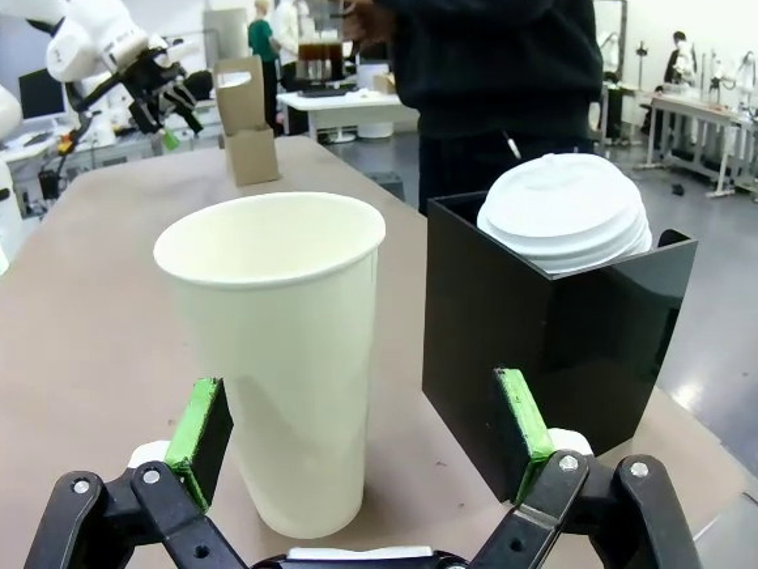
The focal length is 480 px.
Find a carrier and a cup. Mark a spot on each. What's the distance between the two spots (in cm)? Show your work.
Carrier: at (242, 117), depth ≈ 86.2 cm
Cup: at (277, 347), depth ≈ 15.5 cm
Offset in the image plane ≈ 35.0 cm
Depth offset = 86.2 - 15.5 = 70.7 cm
Straight-line distance = √(offset in the image plane² + depth offset²) = √(35.0² + 70.7²) = 78.9 cm
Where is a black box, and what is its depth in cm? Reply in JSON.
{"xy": [549, 332], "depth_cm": 18.3}
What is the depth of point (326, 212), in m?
0.212
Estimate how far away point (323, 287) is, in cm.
15.1
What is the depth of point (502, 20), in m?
0.502
